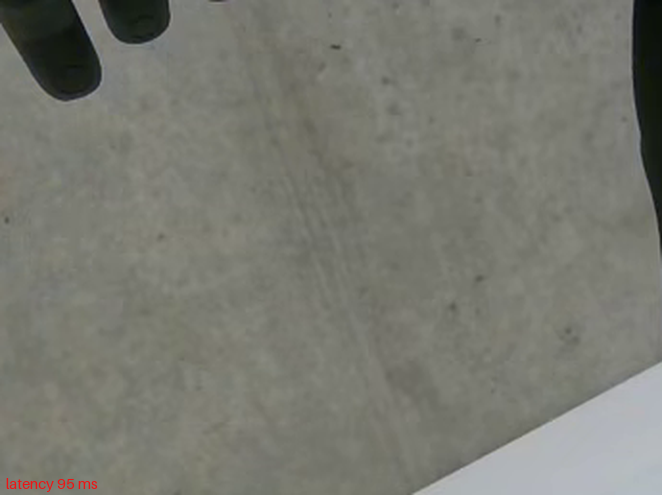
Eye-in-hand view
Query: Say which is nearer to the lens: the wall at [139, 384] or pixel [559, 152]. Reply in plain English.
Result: The nearer one is the wall at [139, 384].
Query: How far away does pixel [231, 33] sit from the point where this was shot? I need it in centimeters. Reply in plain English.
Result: Roughly 68.6 cm from the viewpoint.
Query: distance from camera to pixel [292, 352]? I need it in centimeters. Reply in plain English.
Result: Somewhere near 69.9 cm.
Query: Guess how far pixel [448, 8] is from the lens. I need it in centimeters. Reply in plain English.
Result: Pixel [448, 8] sits about 74.5 cm away.
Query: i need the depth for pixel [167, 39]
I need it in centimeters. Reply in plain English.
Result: The camera is 67.1 cm from pixel [167, 39].
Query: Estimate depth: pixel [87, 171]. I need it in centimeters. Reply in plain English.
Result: The depth is 65.2 cm.
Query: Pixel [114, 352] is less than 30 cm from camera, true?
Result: No
